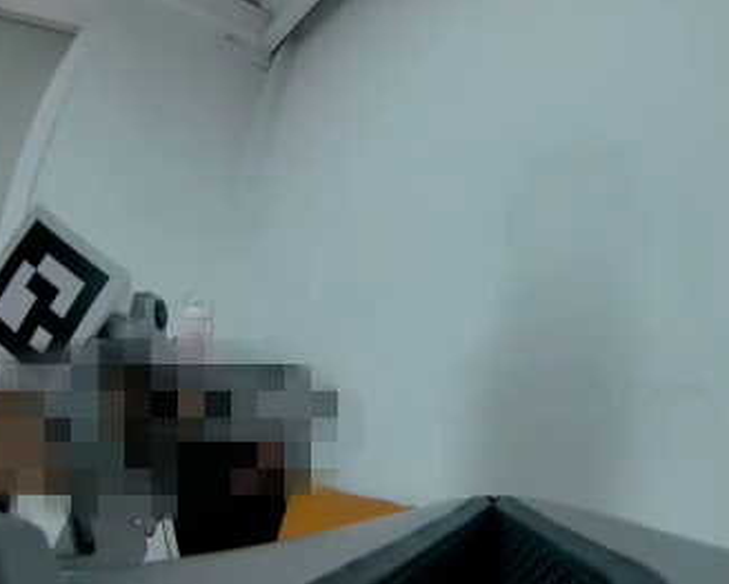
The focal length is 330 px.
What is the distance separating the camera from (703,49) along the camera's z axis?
0.29 metres

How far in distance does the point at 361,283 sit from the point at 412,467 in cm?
45.9

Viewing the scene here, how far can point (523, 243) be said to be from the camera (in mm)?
518

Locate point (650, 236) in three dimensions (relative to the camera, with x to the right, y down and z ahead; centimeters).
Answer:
(38.2, -9.1, 34.6)

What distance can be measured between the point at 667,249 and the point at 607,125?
24.3 centimetres

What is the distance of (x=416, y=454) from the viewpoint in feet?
2.13

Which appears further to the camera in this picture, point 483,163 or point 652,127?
point 483,163

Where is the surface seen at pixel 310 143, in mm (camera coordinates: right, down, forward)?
(-225, -554, 1292)

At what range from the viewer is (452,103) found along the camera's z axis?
2.381 feet

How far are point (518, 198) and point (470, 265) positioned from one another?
0.15 metres

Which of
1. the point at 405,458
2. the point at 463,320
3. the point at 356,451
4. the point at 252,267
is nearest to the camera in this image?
the point at 463,320

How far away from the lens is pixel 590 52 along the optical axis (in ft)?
1.52

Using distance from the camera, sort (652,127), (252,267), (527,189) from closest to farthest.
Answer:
(652,127) < (527,189) < (252,267)

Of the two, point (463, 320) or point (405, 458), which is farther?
point (405, 458)

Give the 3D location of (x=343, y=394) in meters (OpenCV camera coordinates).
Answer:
(-0.063, 0.263, 0.883)

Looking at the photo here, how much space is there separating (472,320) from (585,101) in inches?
17.78

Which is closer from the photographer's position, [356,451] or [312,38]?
[356,451]

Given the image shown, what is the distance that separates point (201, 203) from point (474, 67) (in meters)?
1.35

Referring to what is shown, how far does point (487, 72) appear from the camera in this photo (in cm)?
65.6

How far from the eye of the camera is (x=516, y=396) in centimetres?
48.4

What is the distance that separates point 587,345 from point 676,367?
0.437 feet

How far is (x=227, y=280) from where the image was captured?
1629 mm

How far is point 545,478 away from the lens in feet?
1.37
